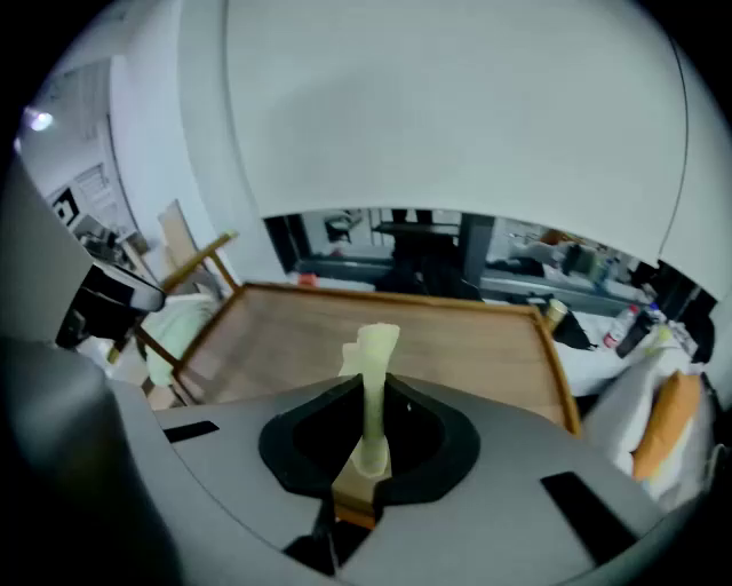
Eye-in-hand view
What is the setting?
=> An indoor room with a wood-framed table
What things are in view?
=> A wood-framed table, a pale yellow object at the gripper, an orange cushion, bottles, and a pale green cloth or cushion are in view.
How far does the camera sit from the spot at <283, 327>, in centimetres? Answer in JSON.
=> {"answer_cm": 28.5}
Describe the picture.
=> A fisheye view from a gripper shows a pale yellow object between its dark parts, above a wood-framed table in a cluttered room with white walls.
